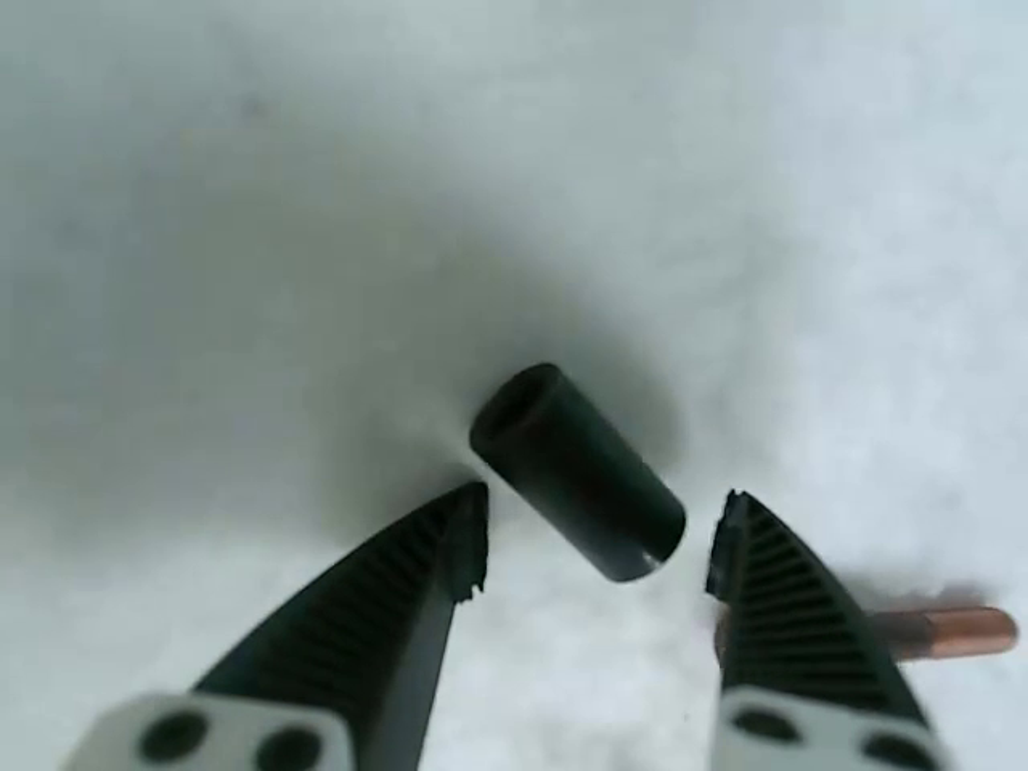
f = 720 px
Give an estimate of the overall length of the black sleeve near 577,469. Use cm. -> around 4.3 centimetres
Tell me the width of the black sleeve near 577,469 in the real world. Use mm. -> around 20 millimetres
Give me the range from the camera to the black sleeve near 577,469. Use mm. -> around 124 millimetres
